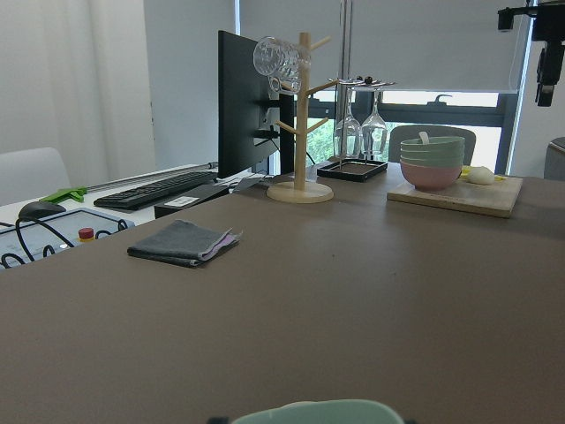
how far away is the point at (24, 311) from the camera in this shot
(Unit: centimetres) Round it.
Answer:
44 cm.
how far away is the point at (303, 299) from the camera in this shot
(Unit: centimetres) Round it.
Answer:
47 cm.
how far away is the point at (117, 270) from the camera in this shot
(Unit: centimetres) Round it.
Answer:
54 cm.
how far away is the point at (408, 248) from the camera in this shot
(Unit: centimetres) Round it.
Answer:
62 cm.
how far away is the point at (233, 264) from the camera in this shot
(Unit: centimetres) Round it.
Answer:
56 cm.
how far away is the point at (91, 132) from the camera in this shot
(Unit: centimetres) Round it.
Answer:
237 cm.
